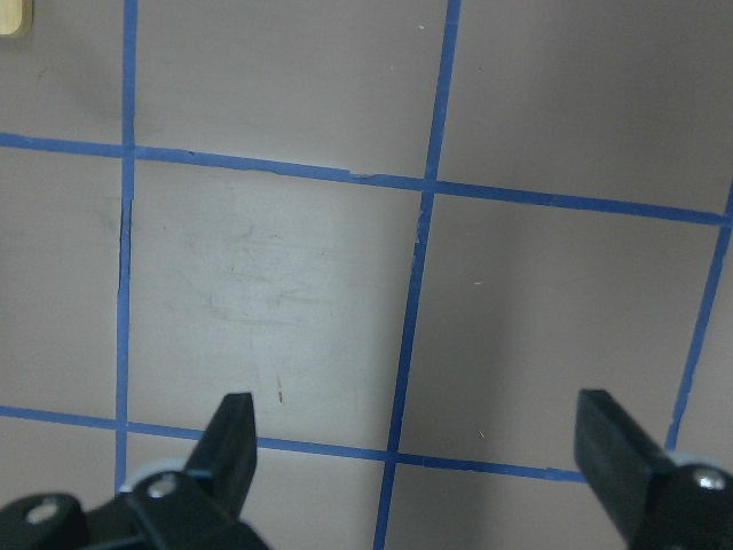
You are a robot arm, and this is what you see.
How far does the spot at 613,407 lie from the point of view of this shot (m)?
0.130 m
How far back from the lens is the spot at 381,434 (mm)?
467 mm
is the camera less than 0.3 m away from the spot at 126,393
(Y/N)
N
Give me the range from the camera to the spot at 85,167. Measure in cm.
42.4 cm
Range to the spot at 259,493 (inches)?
18.9 in
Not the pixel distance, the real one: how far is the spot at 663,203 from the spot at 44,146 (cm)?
49.1 cm
